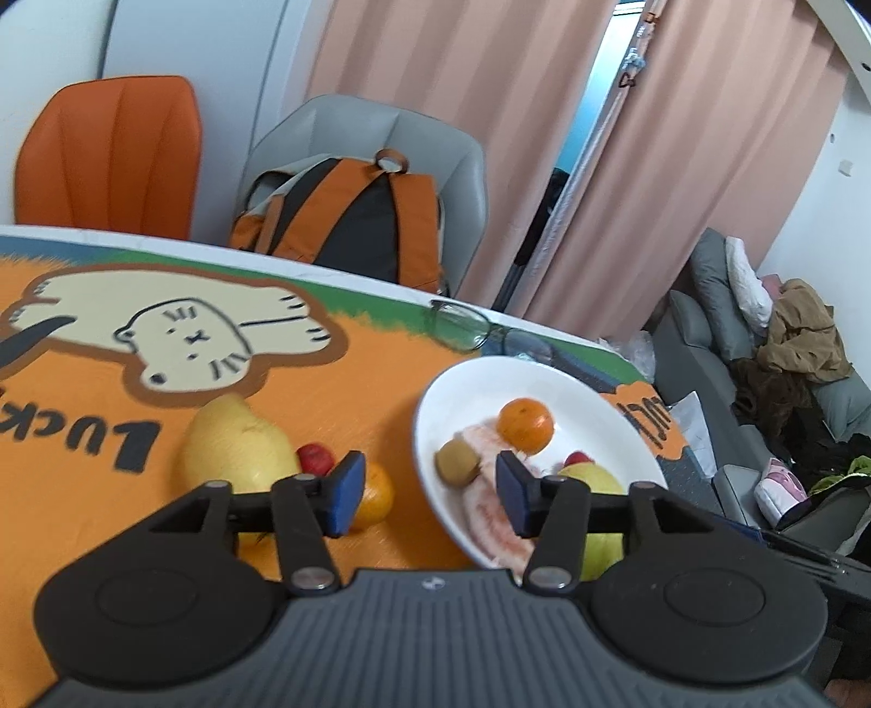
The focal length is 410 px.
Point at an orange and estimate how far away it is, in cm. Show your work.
Pixel: (524, 423)
Opposite edges: (502, 408), (550, 440)
Apparent size = √((550 − 502)² + (440 − 408)²) = 58 px
Physical size ≈ 4.2 cm
Depth = focal length × physical size ÷ apparent size = 410 × 4.2 ÷ 58 = 29.7 cm
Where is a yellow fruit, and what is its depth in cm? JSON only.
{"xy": [228, 443], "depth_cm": 16.7}
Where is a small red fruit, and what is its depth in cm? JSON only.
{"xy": [316, 461], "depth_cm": 21.9}
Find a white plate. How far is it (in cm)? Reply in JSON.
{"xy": [467, 394], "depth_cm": 29.6}
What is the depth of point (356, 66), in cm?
106.5
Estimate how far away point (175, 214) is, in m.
0.731
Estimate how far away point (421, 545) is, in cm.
22.3
